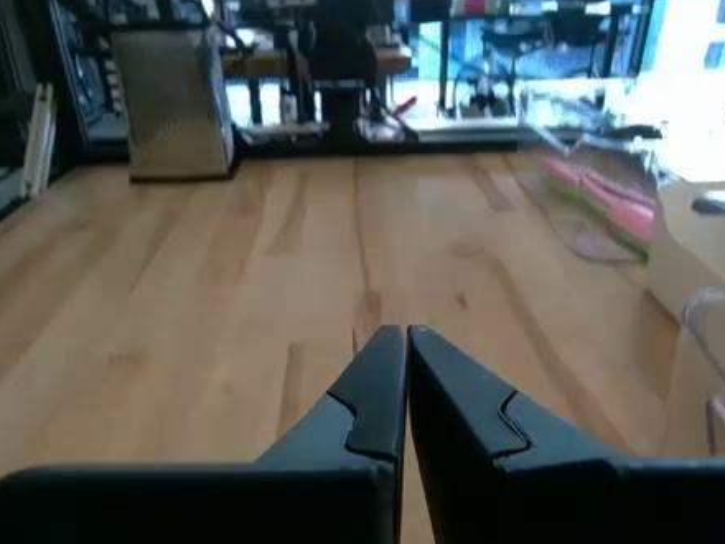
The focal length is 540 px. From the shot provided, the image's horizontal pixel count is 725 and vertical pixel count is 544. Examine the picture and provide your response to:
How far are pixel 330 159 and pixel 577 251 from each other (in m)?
0.371

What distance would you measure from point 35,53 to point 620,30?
4.663m

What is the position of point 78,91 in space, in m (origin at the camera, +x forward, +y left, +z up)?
(0.682, 0.366, 0.233)

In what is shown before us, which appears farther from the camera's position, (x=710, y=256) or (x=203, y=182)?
(x=203, y=182)

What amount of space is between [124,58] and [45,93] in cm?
14.9

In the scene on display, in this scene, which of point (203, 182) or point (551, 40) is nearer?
point (203, 182)

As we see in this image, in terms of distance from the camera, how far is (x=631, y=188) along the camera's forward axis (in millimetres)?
597

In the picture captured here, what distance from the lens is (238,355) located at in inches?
14.04

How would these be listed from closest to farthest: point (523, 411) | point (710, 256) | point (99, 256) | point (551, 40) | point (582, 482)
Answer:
point (582, 482) < point (523, 411) < point (710, 256) < point (99, 256) < point (551, 40)

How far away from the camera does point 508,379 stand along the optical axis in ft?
1.083

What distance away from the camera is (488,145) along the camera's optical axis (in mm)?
735

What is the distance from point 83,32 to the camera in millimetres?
656

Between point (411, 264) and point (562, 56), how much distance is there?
4601mm

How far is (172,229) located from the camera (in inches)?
21.03

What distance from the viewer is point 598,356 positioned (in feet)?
1.141

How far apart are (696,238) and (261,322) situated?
0.335m

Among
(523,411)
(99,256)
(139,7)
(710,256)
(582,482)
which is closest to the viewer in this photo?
(582,482)

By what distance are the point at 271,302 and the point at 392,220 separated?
0.600ft

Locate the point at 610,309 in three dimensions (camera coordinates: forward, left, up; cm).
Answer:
(39.6, -18.3, -2.7)

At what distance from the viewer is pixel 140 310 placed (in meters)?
0.404

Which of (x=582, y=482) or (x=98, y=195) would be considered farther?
(x=98, y=195)

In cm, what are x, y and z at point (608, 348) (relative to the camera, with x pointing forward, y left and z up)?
(35.5, -16.3, -5.1)

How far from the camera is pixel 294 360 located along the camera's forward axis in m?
0.352
